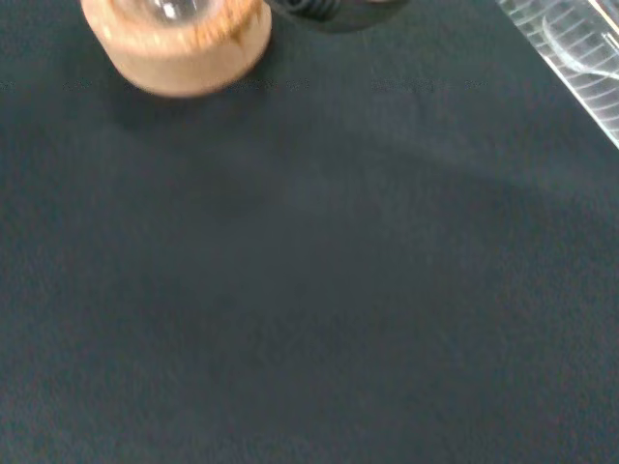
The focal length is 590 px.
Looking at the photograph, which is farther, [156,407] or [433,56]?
[433,56]

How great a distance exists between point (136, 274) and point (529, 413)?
16.1cm

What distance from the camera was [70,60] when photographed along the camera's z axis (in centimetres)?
27.9

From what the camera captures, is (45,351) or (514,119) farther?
(514,119)

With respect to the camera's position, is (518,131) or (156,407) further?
(518,131)

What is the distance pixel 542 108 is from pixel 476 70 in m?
0.03

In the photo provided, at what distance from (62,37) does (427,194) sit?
18.8 cm

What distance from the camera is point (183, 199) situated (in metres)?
0.25

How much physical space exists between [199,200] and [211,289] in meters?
0.04

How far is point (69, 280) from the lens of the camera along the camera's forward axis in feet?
0.80

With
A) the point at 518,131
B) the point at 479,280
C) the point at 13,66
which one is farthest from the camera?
the point at 13,66

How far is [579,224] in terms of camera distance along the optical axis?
0.800 ft

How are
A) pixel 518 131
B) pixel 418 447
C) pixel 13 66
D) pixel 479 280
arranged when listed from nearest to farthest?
pixel 418 447, pixel 479 280, pixel 518 131, pixel 13 66

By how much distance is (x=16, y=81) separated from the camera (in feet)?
0.91

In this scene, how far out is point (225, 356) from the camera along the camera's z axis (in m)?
0.23

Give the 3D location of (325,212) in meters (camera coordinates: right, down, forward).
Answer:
(0.006, -0.009, 0.249)

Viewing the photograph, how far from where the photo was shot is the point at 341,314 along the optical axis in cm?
23.4

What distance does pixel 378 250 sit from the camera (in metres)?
0.24

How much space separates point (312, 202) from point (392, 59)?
0.08m

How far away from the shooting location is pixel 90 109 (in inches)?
10.62

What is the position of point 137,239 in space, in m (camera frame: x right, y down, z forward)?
(-0.073, 0.003, 0.248)

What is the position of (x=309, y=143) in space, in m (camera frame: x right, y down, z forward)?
(-0.001, -0.040, 0.261)

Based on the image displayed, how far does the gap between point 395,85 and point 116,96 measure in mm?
127
